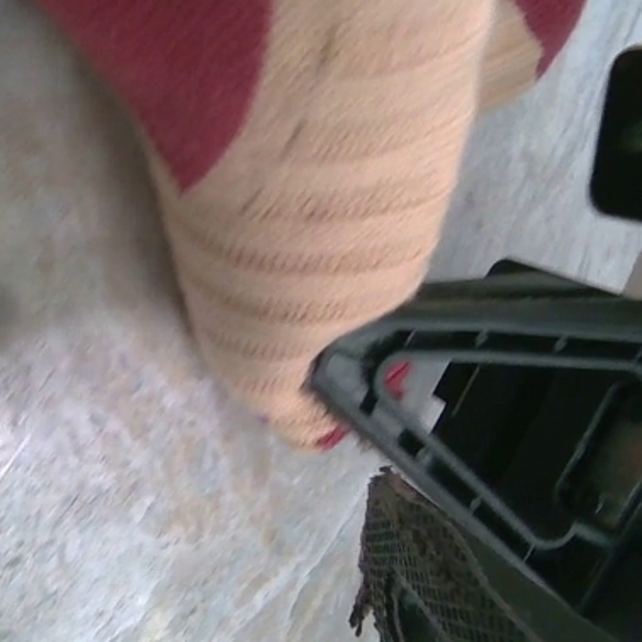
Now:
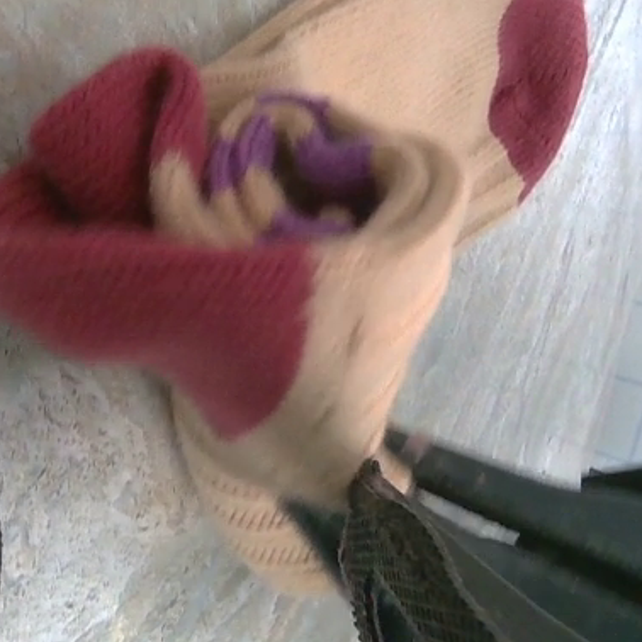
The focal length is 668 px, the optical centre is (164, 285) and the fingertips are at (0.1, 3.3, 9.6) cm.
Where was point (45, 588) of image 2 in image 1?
[78, 599]
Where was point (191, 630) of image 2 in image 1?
[211, 635]
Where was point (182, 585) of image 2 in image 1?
[202, 594]
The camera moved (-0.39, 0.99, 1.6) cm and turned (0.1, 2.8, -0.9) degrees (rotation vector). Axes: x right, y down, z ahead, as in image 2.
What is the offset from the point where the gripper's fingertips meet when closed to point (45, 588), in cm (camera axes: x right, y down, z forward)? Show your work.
Same point in image 1: (78, 599)
Lens distortion: small
With the camera's turn undone = (78, 599) rotated by (-0.1, -2.8, 0.9) degrees = (40, 601)
Parallax in y = 601 - 588 = 13 px
Pixels from centre = 601 - 285 = 316 px
Depth = (focal length * move down - pixels from centre * move ahead) / parallax = (668 * 0.99 - 316 * 1.6) / 13 = (661.32 - 505.6) / 13 = 155.72 / 13 = 12.0 cm
Right of the camera = (x - centre x) * depth / focal length = (45 - 164) * 12.0 / 668 = -2.1 cm
Down from the camera = (y - centre y) * depth / focal length = (588 - 285) * 12.0 / 668 = 5.4 cm
Offset = (right, down, depth) - fingertips = (-2.1, 5.4, 12.0) - (0.1, 3.3, 9.6) = (-2.2, 2.1, 2.4) cm
Would closing now pinch that exact spot? no
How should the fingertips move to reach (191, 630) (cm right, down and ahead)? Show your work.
Same point in image 1: (211, 635)
Lens distortion: small
With the camera's turn undone = (211, 635) rotated by (-0.1, -2.8, 0.9) degrees = (173, 636)
Parallax in x = 173 - 191 = -18 px
Pixels from centre = 173 - 164 = 9 px
Depth = (focal length * move right - pixels from centre * move ahead) / parallax = (668 * (-0.39) - 9 * 1.6) / (-18) = (-260.52 - 14.4) / (-18) = -274.92 / (-18) = 15.3 cm
Right of the camera = (x - centre x) * depth / focal length = (191 - 164) * 15.3 / 668 = 0.6 cm
Down from the camera = (y - centre y) * depth / focal length = (630 - 285) * 15.3 / 668 = 7.9 cm
Offset = (right, down, depth) - fingertips = (0.6, 7.9, 15.3) - (0.1, 3.3, 9.6) = (0.5, 4.6, 5.7) cm
Would closing now pinch that exact spot? no
